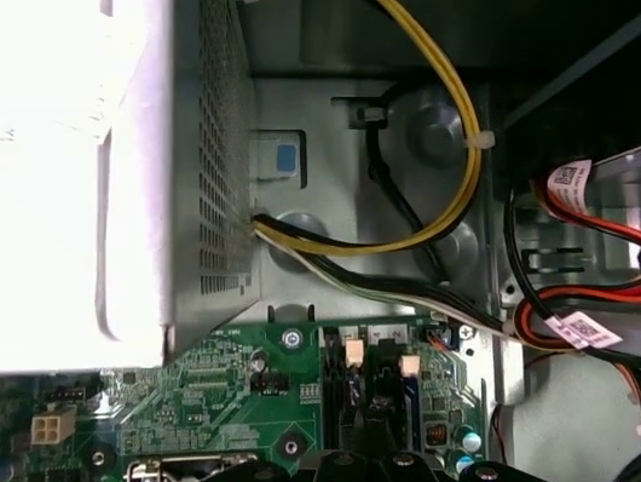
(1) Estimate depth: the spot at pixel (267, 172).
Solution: 8.3 inches
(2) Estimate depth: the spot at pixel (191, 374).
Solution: 7.6 inches
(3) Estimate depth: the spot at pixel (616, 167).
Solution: 5.5 inches
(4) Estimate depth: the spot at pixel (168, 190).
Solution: 2.3 inches
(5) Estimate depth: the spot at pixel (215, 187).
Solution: 3.7 inches
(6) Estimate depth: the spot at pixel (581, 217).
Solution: 5.7 inches
